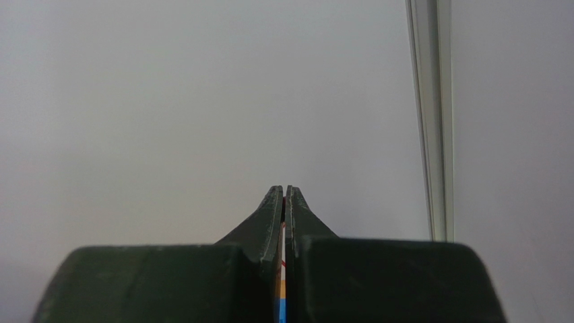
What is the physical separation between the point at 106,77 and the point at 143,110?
0.176 feet

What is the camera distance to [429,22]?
10.93 inches

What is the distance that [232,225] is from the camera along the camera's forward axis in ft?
1.633

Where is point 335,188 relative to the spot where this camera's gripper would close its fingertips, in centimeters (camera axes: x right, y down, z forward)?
(7.9, 2.6, 29.2)

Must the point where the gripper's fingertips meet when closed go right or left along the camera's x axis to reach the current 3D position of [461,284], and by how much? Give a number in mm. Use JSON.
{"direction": "right", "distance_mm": 20}

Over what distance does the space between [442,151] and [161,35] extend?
35.7 cm

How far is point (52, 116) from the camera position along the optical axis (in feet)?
1.209

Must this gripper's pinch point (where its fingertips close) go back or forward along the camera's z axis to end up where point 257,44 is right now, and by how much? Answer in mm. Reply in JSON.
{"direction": "forward", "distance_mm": 162}

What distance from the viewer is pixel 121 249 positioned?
34 millimetres

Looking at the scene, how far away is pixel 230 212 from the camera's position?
478mm

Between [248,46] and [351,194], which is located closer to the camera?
[248,46]

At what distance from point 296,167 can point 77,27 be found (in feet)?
0.986

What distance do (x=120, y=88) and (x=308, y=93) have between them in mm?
224

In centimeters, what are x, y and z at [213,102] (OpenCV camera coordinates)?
(-8.6, -6.9, 35.5)

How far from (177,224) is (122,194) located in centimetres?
10.1

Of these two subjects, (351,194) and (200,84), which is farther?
(351,194)

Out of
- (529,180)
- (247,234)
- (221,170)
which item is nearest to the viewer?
(247,234)

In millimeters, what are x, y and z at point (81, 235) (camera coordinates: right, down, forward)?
(-366, 139, 520)

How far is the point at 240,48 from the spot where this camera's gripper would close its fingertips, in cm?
22.0

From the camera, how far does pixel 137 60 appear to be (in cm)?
32.3

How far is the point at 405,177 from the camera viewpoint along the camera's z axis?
1.403 ft

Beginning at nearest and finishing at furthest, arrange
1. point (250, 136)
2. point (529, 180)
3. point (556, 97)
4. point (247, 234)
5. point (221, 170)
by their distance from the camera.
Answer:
point (247, 234) < point (556, 97) < point (529, 180) < point (250, 136) < point (221, 170)

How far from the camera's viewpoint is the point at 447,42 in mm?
274

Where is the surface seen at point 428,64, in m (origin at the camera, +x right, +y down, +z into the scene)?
(0.152, -0.099, 0.302)

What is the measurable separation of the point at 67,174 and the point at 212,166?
0.220 m

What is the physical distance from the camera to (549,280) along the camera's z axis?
313 millimetres
